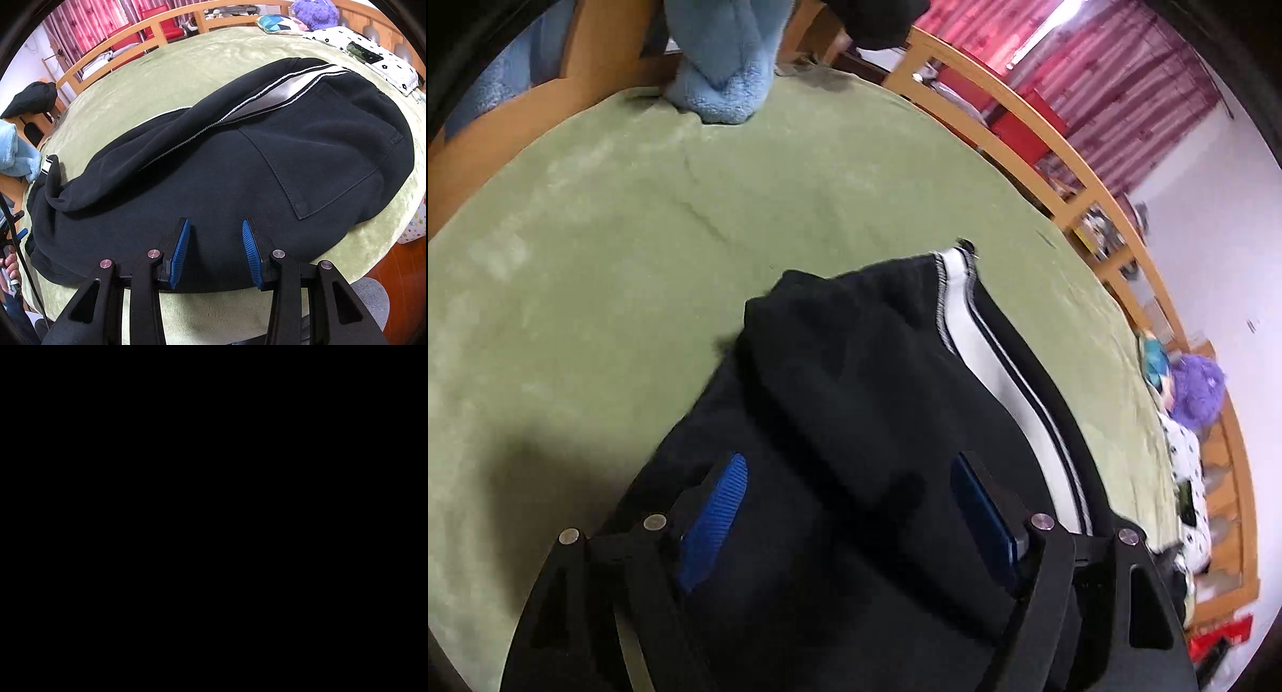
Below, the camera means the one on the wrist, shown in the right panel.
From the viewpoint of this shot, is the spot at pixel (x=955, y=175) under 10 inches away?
No
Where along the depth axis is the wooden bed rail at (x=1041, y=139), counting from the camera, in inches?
The camera sees the wooden bed rail at (x=1041, y=139) at a depth of 24.7 inches.
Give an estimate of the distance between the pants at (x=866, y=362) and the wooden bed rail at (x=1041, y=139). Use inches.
The actual distance between the pants at (x=866, y=362) and the wooden bed rail at (x=1041, y=139) is close to 37.1 inches.
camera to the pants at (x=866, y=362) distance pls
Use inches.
The camera is separated from the pants at (x=866, y=362) by 7.2 inches.
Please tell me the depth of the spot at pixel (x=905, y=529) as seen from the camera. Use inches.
From the viewpoint of this photo, the spot at pixel (x=905, y=529) is 5.4 inches away.
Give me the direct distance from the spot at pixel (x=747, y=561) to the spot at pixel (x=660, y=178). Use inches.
A straight line from the spot at pixel (x=747, y=561) to the spot at pixel (x=660, y=178) would be 10.3 inches long.
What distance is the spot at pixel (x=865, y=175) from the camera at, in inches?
From the viewpoint of this photo, the spot at pixel (x=865, y=175) is 13.7 inches away.
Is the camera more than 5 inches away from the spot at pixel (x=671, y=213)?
Yes
